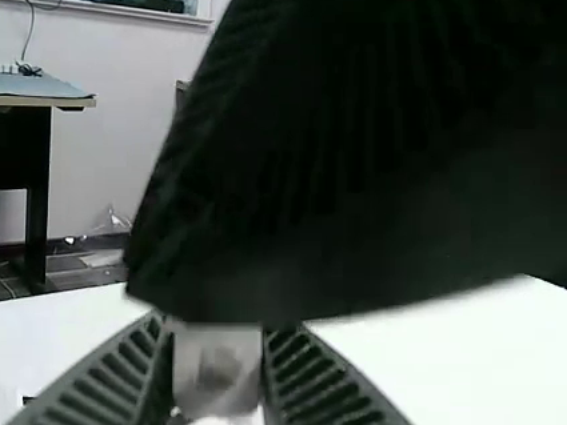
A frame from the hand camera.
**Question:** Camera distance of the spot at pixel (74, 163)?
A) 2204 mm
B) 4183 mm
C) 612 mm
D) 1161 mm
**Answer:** A

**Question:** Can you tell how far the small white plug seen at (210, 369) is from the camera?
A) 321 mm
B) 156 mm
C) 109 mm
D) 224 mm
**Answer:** C

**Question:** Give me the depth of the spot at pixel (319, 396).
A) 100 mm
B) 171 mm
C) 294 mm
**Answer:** A

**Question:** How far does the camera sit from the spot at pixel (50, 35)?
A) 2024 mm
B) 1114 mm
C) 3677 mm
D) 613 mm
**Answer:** A

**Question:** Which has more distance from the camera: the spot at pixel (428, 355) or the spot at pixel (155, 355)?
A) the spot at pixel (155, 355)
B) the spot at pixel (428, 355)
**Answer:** B

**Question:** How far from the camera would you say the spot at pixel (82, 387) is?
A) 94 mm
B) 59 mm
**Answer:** A

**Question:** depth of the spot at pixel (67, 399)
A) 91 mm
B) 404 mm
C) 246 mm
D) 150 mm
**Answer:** A

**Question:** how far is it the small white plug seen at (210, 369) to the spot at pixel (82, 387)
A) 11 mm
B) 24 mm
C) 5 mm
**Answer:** B

